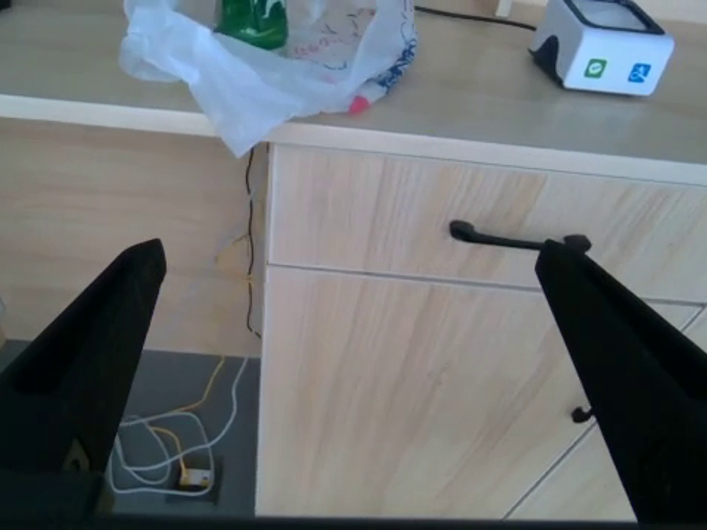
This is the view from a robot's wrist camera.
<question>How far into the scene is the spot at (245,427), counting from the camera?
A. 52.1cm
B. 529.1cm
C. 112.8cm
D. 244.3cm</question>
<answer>C</answer>
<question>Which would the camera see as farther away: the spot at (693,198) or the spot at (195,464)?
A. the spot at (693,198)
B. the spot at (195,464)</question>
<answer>B</answer>
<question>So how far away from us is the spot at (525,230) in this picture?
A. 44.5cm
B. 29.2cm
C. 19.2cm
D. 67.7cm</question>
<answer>A</answer>
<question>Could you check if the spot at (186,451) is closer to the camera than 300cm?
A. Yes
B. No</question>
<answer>A</answer>
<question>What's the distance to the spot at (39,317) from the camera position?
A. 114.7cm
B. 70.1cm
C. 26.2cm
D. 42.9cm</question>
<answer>A</answer>
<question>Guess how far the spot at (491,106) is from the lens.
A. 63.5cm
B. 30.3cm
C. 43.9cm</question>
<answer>C</answer>
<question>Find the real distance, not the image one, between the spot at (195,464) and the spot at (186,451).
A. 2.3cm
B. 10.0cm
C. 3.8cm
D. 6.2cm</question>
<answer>C</answer>
